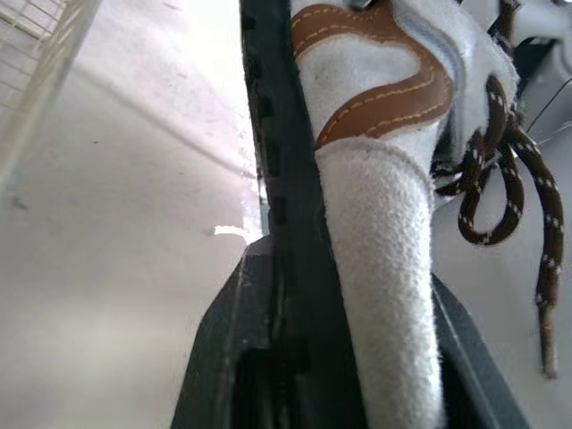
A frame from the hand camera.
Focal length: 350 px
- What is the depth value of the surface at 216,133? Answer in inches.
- Maybe 13.1in.
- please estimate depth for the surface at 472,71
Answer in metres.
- 0.080m from the camera.
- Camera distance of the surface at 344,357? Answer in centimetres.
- 5.7cm, roughly.
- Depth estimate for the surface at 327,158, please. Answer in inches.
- Somewhere near 2.5in.
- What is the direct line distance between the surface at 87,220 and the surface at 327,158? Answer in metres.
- The distance is about 0.180m.
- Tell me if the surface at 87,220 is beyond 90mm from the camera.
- yes
